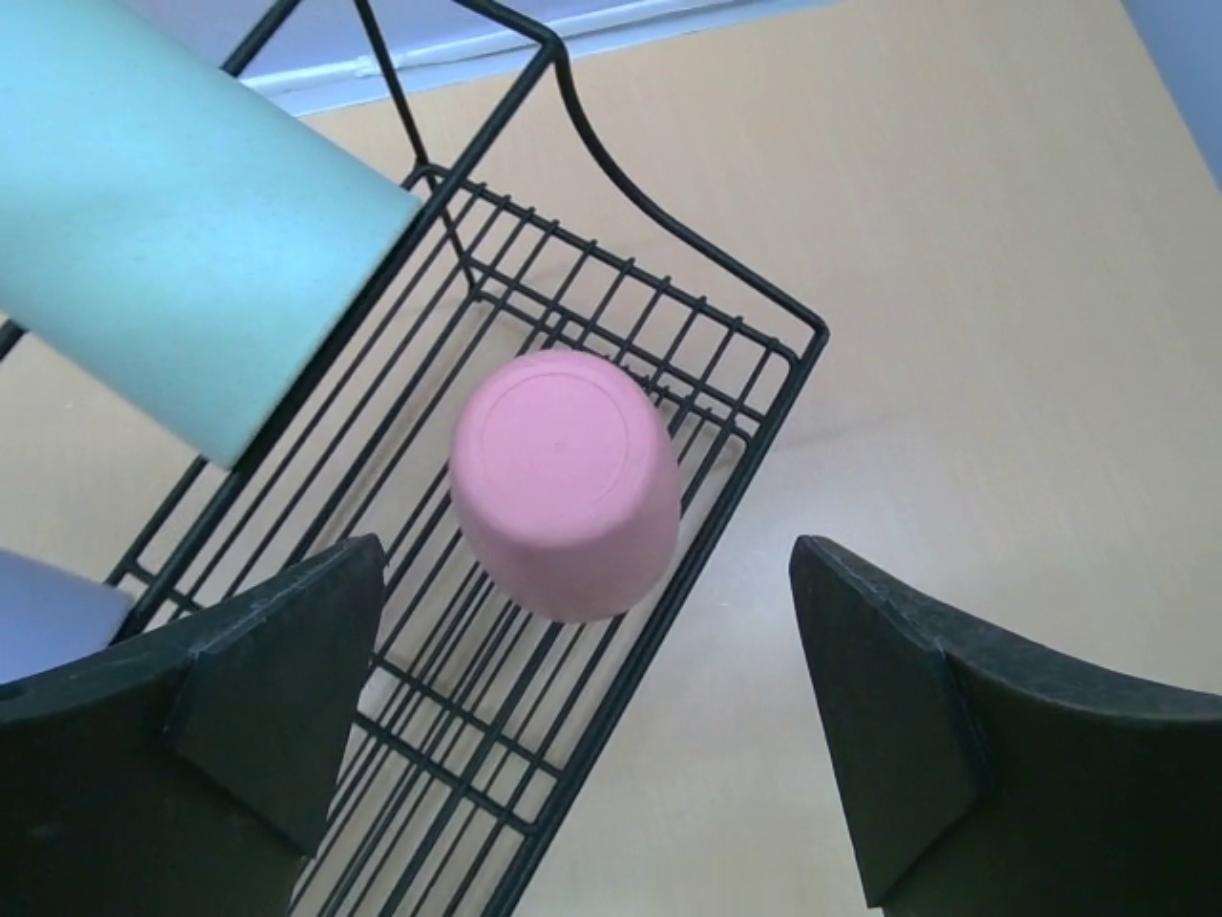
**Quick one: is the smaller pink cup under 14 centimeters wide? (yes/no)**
Yes.

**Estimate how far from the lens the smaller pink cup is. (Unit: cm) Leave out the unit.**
18.7

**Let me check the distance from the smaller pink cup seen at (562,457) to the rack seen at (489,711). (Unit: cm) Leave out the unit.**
25.9

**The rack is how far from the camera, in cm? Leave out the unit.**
40.2

